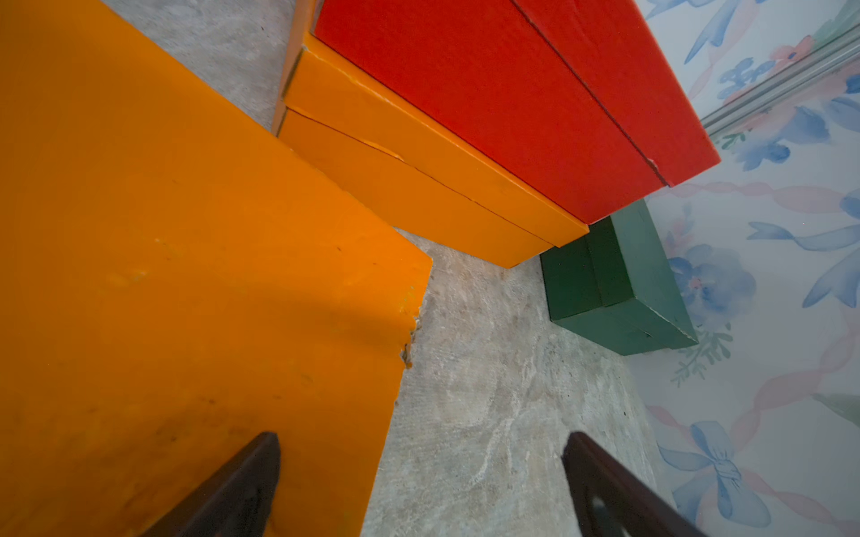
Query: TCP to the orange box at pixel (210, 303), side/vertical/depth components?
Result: left: 72 mm, then up: 34 mm, then forward: 24 mm
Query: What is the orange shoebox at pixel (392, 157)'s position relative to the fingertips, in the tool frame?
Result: left: 25 mm, then up: 57 mm, then forward: 191 mm
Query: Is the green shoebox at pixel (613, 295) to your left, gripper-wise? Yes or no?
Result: no
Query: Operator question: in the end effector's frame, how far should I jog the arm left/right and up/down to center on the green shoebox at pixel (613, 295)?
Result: right: 251 mm, then down: 116 mm
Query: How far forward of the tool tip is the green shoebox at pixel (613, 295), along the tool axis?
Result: 280 mm
